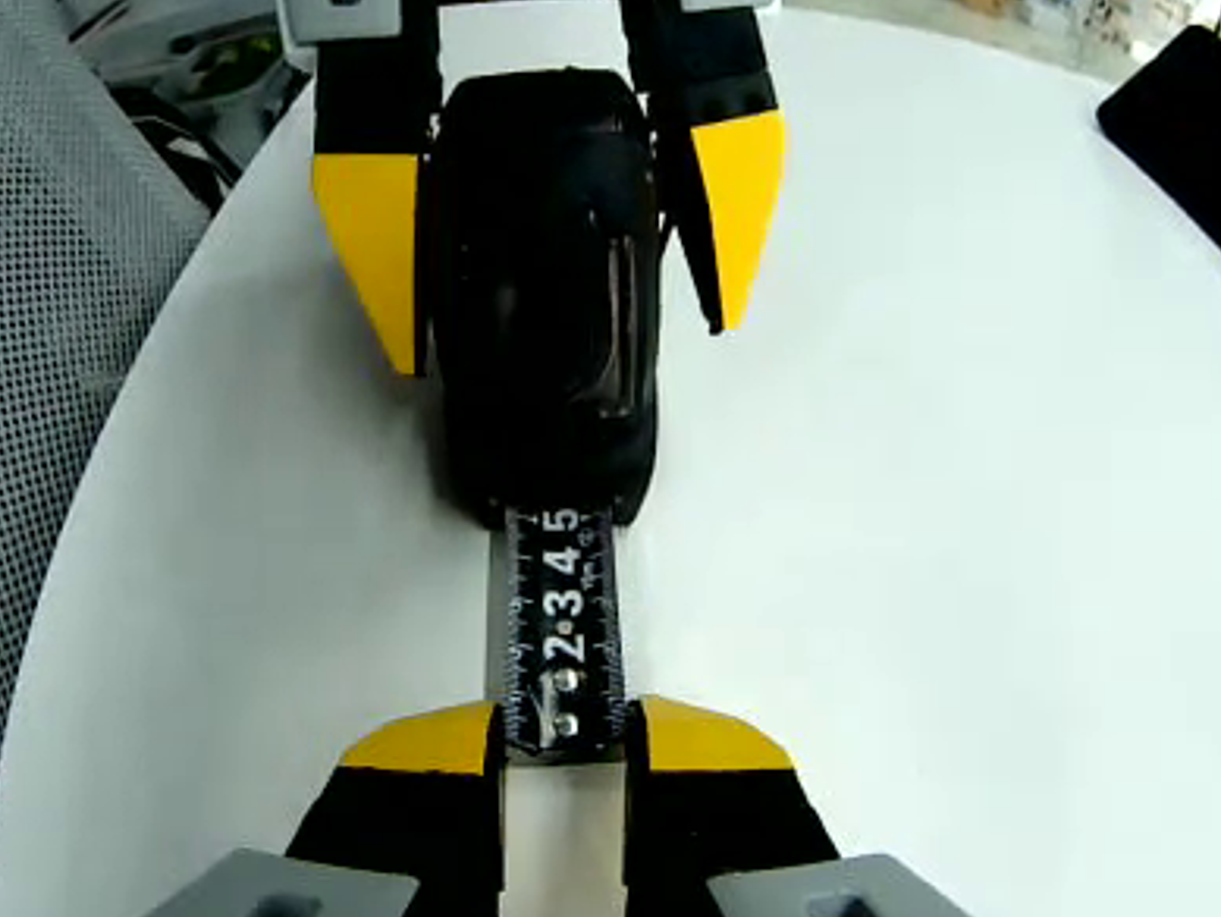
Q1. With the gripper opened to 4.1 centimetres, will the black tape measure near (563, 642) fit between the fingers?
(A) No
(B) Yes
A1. B

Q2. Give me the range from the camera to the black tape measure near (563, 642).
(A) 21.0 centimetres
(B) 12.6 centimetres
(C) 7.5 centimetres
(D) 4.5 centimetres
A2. B

